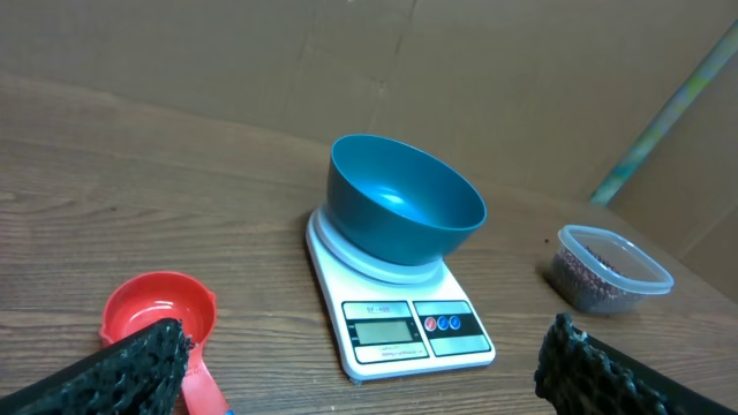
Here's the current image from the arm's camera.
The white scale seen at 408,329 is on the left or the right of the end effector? The answer is right.
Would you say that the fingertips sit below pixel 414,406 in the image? No.
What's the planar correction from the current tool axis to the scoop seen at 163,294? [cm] It's 14.3 centimetres left and 9.4 centimetres down.
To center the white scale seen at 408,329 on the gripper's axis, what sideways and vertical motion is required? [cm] Go 3.3 centimetres right and 16.5 centimetres down.
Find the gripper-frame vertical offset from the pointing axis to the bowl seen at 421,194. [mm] Shift 113 millimetres down.
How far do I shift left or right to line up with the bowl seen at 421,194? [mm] It's 61 millimetres right.
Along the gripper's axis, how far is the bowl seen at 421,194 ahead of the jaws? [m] Approximately 0.346 metres.
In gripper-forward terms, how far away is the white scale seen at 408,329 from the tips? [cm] Around 17.5 centimetres to go.
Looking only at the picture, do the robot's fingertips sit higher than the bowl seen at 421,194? No.
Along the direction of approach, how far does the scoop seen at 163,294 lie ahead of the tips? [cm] Close to 13.3 centimetres.
